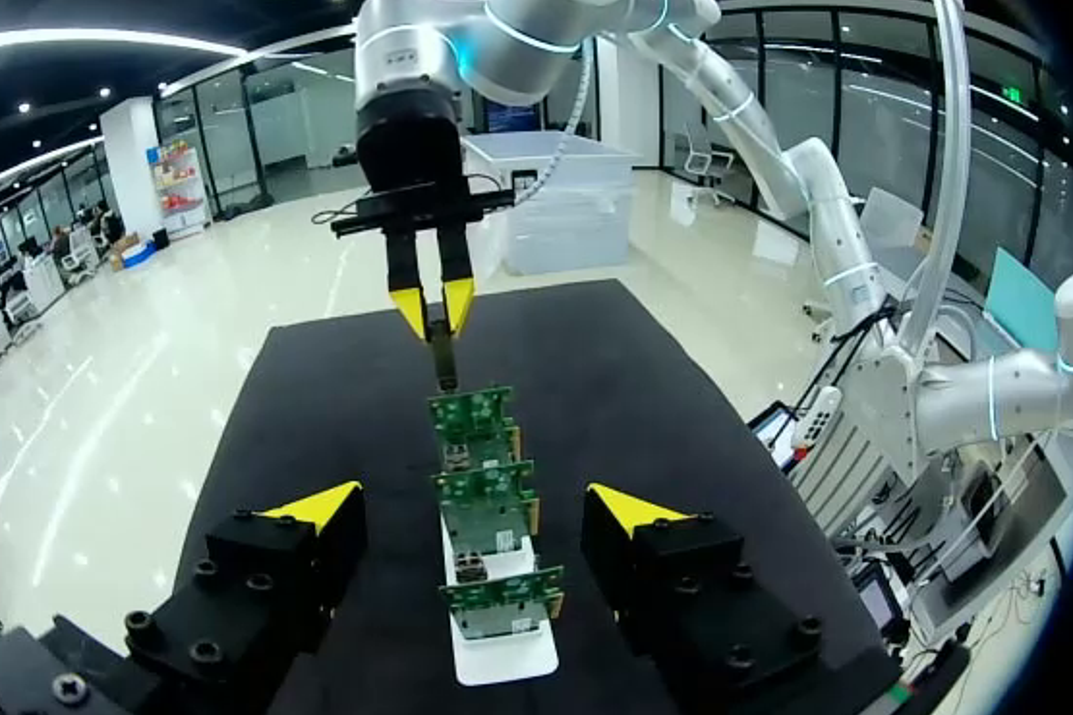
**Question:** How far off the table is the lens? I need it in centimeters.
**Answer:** The lens's height over the table is 35.2cm.

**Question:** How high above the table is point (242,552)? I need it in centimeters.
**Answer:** Relative to the table, the height of point (242,552) is 28.5cm.

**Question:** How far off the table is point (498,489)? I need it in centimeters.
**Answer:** Point (498,489) is 12.7cm above the table.

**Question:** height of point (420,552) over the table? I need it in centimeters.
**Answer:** Measured up from the table, point (420,552) is at 0.0cm.

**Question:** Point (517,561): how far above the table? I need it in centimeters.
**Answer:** Point (517,561) is 2.4cm above the table.

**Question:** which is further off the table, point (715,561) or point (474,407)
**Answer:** The one that's higher is point (715,561).

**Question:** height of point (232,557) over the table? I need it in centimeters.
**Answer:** Measured up from the table, point (232,557) is at 28.4cm.

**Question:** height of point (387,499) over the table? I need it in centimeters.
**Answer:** Relative to the table, the height of point (387,499) is 0.0cm.

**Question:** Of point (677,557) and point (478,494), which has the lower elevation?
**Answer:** The one that's lower is point (478,494).

